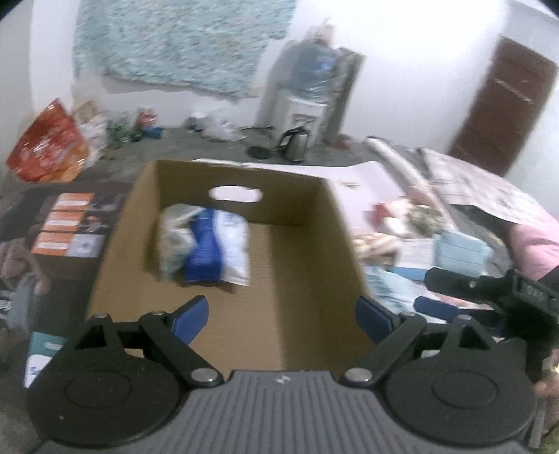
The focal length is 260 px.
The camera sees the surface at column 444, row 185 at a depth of 28 inches.
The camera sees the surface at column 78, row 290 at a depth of 13 inches.
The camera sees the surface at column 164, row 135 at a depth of 59 inches.
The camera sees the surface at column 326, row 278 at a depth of 15 inches.
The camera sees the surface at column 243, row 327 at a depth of 13 inches.
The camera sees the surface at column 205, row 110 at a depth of 62 inches.
